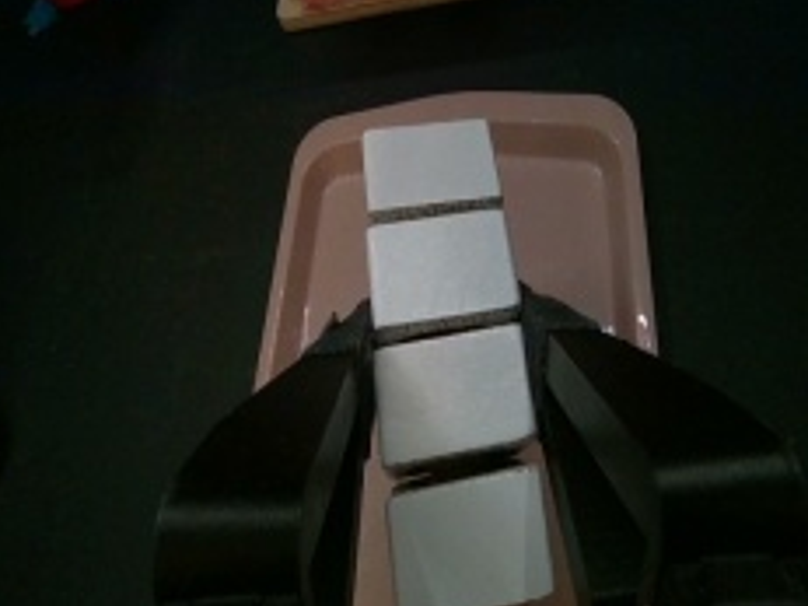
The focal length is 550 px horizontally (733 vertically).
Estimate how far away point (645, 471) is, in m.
0.076
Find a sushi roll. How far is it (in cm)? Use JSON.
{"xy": [438, 267], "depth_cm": 13.2}
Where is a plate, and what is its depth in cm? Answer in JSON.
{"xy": [596, 232], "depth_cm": 22.0}
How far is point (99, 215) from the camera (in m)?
0.274
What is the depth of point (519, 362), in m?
0.126
